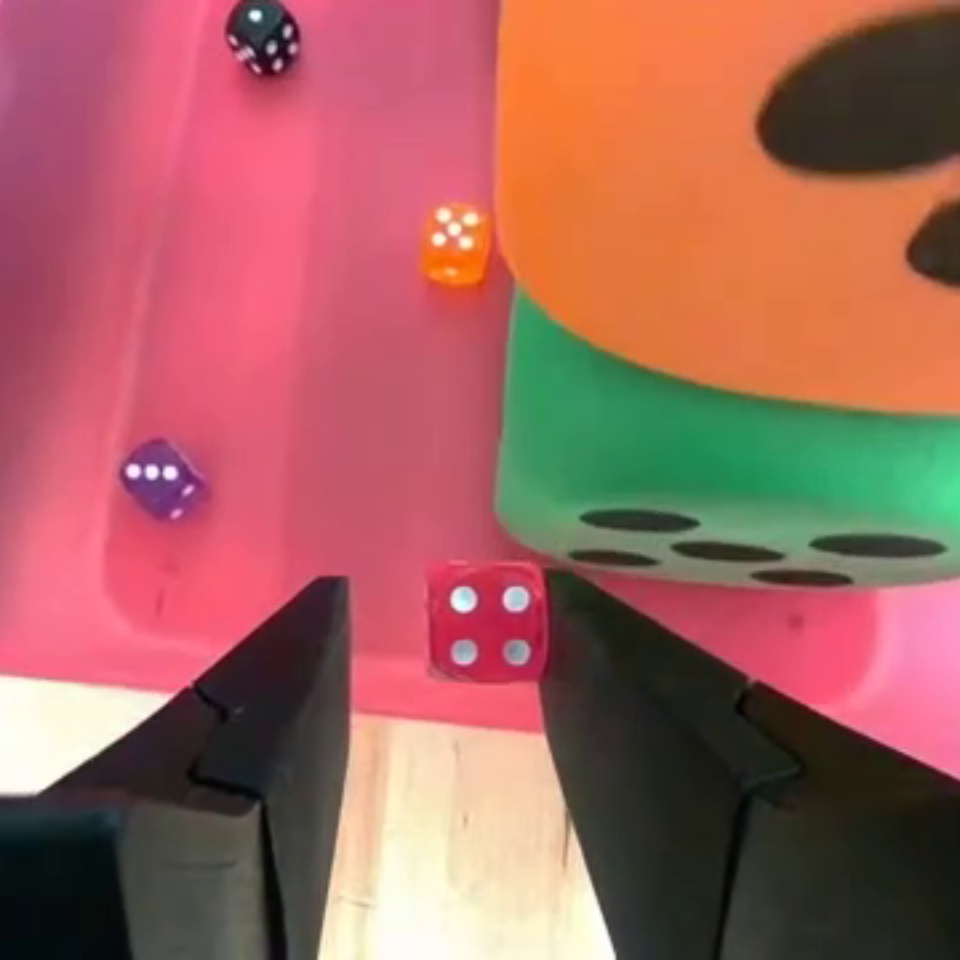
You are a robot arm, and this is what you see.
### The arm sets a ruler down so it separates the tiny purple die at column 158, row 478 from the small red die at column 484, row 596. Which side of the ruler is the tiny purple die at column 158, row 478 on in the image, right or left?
left

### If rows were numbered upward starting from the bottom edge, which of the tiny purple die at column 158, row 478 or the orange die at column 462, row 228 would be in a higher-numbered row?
the orange die

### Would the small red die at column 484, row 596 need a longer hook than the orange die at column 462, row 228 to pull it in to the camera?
no

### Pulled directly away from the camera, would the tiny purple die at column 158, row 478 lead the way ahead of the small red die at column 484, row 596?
yes

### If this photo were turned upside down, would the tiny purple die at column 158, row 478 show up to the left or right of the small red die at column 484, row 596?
right

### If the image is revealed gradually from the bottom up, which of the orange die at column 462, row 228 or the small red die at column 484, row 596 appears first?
the small red die

